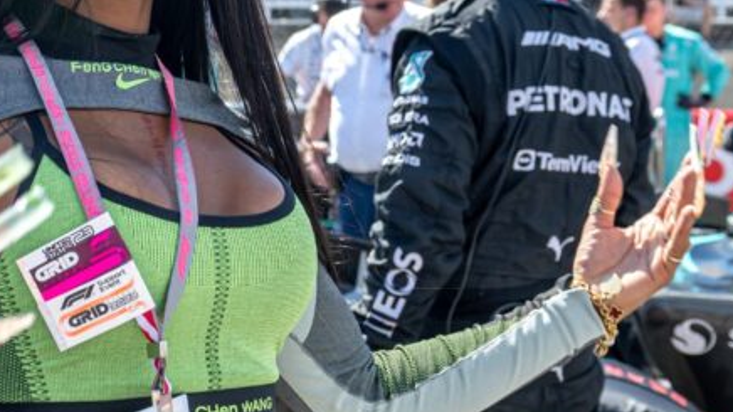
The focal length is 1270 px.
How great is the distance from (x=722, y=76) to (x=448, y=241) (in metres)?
6.35

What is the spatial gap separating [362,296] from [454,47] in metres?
0.55

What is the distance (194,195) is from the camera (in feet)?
4.67

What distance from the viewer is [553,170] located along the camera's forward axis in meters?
2.64

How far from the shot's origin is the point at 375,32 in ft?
18.9

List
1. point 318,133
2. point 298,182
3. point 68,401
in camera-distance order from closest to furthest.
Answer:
1. point 68,401
2. point 298,182
3. point 318,133

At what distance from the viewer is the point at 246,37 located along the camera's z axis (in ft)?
5.81

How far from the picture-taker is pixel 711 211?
405 cm

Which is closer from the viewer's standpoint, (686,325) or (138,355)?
(138,355)

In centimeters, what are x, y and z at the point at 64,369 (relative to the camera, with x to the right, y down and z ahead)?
(-31, 17, 131)

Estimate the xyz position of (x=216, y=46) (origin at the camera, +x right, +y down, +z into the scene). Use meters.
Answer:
(-0.21, -0.23, 1.78)

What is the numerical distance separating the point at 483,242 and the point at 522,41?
42 centimetres

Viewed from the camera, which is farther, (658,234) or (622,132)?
(622,132)

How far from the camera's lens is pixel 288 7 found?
43.1ft

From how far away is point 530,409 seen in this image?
2.55m

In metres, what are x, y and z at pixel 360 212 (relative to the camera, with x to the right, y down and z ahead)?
(-0.02, 0.02, 4.72)

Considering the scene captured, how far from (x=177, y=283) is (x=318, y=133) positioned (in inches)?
192

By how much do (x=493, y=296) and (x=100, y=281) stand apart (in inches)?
57.1

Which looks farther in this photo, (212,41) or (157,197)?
(212,41)

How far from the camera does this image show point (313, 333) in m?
1.70

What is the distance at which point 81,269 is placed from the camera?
1.28 m

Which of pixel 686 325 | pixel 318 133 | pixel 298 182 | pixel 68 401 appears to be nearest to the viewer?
pixel 68 401

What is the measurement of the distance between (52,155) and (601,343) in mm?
967
